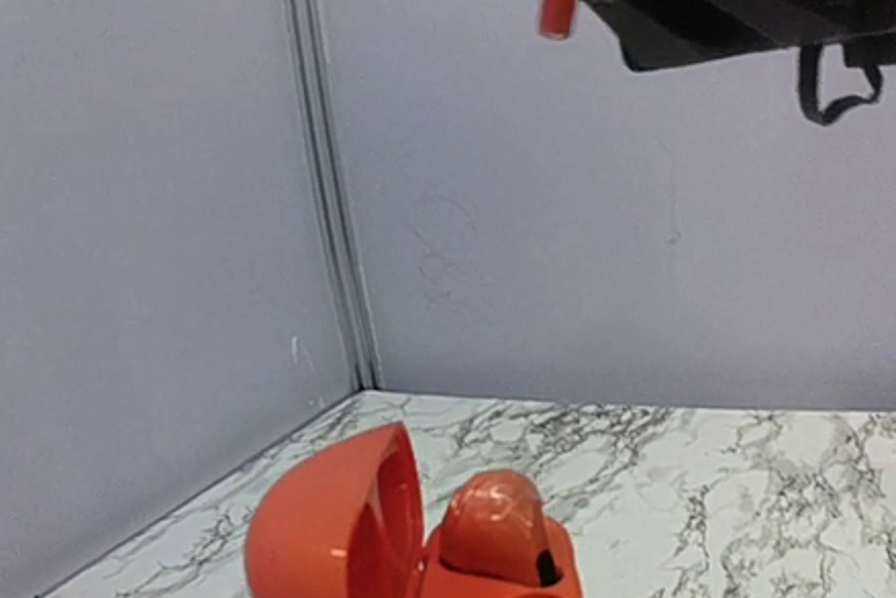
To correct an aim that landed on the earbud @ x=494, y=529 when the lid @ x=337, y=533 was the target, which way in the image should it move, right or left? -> Left.
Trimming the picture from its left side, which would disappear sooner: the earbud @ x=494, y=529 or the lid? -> The lid.
